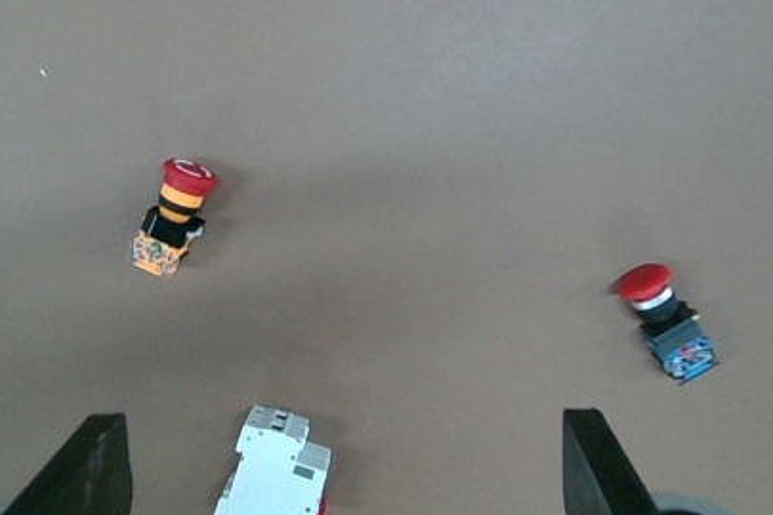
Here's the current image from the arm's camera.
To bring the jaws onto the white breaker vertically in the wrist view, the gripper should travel 19.7 cm down.
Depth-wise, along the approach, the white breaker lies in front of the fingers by 32.6 cm.
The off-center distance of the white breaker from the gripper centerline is 7.0 cm to the left.
